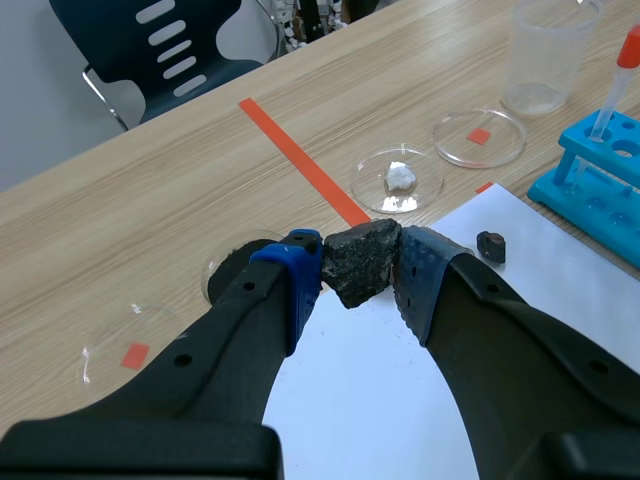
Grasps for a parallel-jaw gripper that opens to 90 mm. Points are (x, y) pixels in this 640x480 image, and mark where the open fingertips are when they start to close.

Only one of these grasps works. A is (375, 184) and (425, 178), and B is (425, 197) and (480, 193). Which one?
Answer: A

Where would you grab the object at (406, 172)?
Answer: [[375, 180], [426, 178]]

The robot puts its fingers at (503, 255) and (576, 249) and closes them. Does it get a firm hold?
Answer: No

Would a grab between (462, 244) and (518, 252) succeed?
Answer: Yes

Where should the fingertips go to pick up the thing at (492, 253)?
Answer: [[464, 254], [515, 249]]

